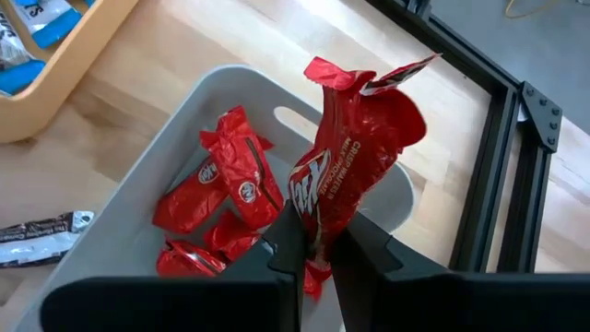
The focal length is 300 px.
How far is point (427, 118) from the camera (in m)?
0.30
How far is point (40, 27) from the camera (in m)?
0.19
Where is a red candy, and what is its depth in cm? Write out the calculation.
Pixel: (232, 144)
Opposite edges: (223, 180), (265, 159)
Span in pixels = √((265 - 223)² + (180 - 159)²) = 47 px
Actual span ≈ 2.6 cm
Depth = focal length · actual span / span in pixels = 300 · 2.6 / 47 = 16.6 cm
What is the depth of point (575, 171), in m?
0.34
